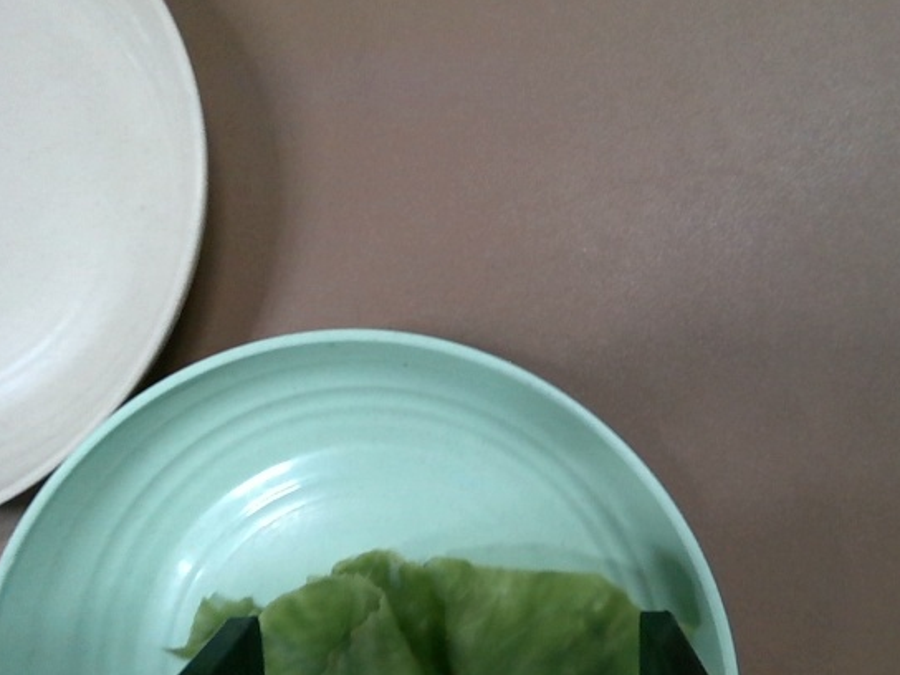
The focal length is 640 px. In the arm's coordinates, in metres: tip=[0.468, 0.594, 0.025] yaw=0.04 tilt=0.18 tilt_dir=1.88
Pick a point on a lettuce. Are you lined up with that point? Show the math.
Lettuce: at (457, 651)
Where the gripper would land: (453, 622)
Offset right in the image ≈ 0.001 m
Offset up in the image ≈ -0.007 m
Image right, in the arm's axes = (cos(yaw), sin(yaw)) = (cos(0.04), sin(0.04)) = (0.999, 0.040)
Image up, in the arm's axes = (-sin(yaw), cos(yaw)) = (-0.040, 0.999)
Move = offset right × image right + offset up × image up = 0.001 × (0.999, 0.040) + (-0.007) × (-0.040, 0.999) = (0.001, -0.007) m
Target = tip + move = (0.468, 0.594) + (0.001, -0.007) = (0.469, 0.587) m
Distance to move = √(0.001² + (-0.007)²) = 0.007 m
Lined up (within 0.02 m)? 0.007 < 0.02, so yes
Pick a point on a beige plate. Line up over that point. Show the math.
Beige plate: at (60, 237)
Where the gripper would land: (453, 622)
Offset right in the image ≈ -0.118 m
Offset up in the image ≈ 0.107 m
Image right, in the arm's axes = (cos(yaw), sin(yaw)) = (cos(0.04), sin(0.04)) = (0.999, 0.040)
Image up, in the arm's axes = (-sin(yaw), cos(yaw)) = (-0.040, 0.999)
Move = offset right × image right + offset up × image up = -0.118 × (0.999, 0.040) + 0.107 × (-0.040, 0.999) = (-0.122, 0.102) m
Target = tip + move = (0.468, 0.594) + (-0.122, 0.102) = (0.346, 0.696) m
Distance to move = √((-0.122)² + 0.102²) = 0.159 m
Lined up to begin with (within 0.02 m)? 0.159 ≥ 0.02, so no
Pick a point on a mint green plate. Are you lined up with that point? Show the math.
Mint green plate: at (343, 469)
Where the gripper would land: (453, 622)
Offset right in the image ≈ -0.033 m
Offset up in the image ≈ 0.038 m
Image right, in the arm's axes = (cos(yaw), sin(yaw)) = (cos(0.04), sin(0.04)) = (0.999, 0.040)
Image up, in the arm's axes = (-sin(yaw), cos(yaw)) = (-0.040, 0.999)
Move = offset right × image right + offset up × image up = -0.033 × (0.999, 0.040) + 0.038 × (-0.040, 0.999) = (-0.034, 0.037) m
Target = tip + move = (0.468, 0.594) + (-0.034, 0.037) = (0.434, 0.631) m
Distance to move = √((-0.034)² + 0.037²) = 0.050 m
Lined up (within 0.02 m)? 0.050 ≥ 0.02, so no
